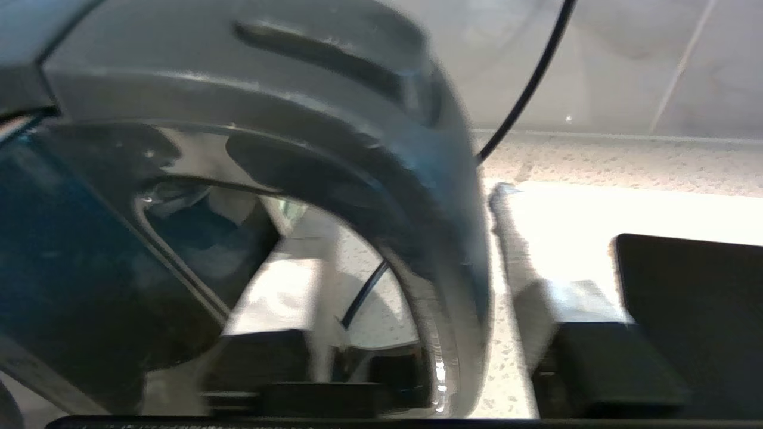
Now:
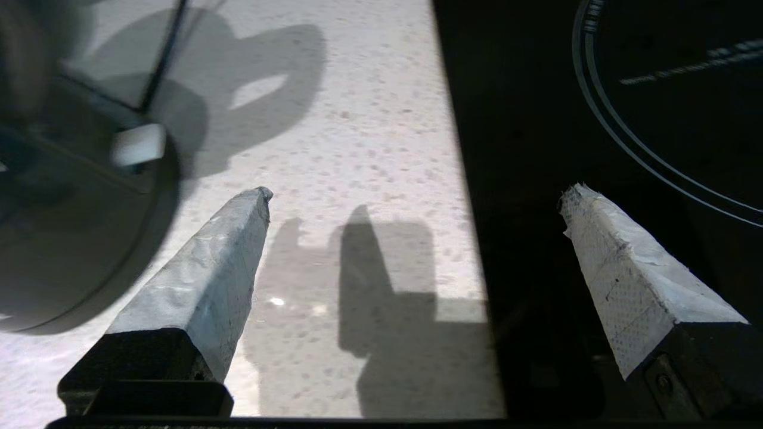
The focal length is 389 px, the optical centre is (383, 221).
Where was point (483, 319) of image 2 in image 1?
out of view
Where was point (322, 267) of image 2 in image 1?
out of view
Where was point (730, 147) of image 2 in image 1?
out of view
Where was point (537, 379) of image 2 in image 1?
out of view
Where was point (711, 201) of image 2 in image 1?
out of view
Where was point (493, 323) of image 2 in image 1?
out of view
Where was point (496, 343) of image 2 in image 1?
out of view
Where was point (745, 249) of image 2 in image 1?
out of view
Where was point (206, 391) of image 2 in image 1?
on the gripper
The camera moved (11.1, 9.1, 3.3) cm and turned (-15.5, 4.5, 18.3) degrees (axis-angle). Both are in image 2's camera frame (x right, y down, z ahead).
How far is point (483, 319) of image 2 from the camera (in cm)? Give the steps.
Same point in image 1: out of view, so can't triangulate
Depth by eye ~ 16.1 cm
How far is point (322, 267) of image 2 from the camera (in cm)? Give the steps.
Same point in image 1: out of view, so can't triangulate
Depth by eye ~ 18.7 cm
